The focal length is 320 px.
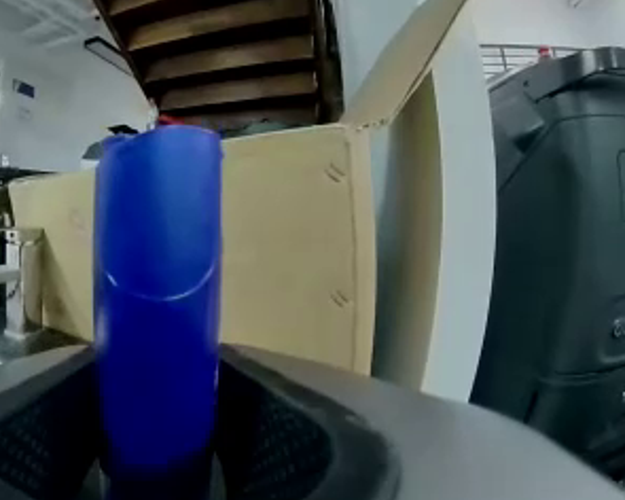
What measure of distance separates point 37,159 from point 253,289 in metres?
2.94

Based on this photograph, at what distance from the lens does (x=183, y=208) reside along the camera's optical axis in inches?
2.89

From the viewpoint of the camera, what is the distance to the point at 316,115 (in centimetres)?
227.2

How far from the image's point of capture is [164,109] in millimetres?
2086

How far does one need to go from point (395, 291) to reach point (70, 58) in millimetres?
3520

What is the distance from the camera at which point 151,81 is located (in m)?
1.83

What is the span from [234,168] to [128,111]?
3.93 metres

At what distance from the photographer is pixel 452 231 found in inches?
21.22

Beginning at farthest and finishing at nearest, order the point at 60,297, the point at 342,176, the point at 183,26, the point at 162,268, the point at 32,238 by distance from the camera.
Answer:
the point at 183,26 > the point at 60,297 > the point at 32,238 > the point at 342,176 > the point at 162,268

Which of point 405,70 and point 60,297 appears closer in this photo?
point 405,70

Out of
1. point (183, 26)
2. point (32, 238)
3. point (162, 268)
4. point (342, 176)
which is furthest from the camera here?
point (183, 26)

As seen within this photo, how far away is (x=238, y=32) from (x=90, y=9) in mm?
1479

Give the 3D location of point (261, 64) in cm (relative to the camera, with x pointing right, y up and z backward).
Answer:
(-24.8, 116.9, -183.7)

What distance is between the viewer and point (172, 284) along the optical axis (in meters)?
0.07

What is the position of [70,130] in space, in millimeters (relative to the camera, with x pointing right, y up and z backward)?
(-2305, 1161, -2354)

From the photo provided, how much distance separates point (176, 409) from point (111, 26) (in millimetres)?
2203

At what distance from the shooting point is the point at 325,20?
6.750ft

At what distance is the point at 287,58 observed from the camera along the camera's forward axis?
5.910 feet

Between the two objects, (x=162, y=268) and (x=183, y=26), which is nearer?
(x=162, y=268)

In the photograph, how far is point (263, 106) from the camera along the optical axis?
225.2 centimetres

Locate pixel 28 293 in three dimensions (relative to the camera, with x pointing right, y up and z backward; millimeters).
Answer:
(-394, -85, -341)

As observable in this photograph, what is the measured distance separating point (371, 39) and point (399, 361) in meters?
0.93
